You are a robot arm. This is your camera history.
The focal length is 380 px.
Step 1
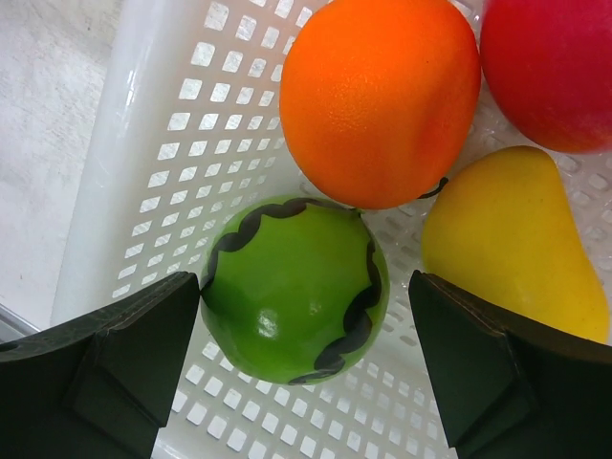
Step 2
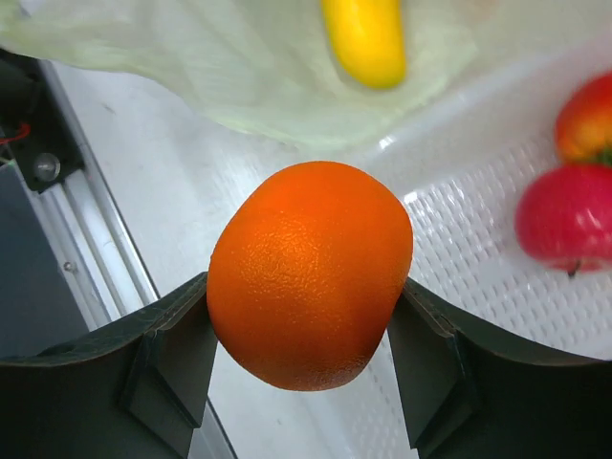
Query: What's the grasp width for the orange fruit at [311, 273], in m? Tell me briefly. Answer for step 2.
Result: I'd estimate 0.056 m.
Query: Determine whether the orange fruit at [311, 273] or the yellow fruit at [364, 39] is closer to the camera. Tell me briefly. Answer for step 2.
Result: The orange fruit is closer to the camera.
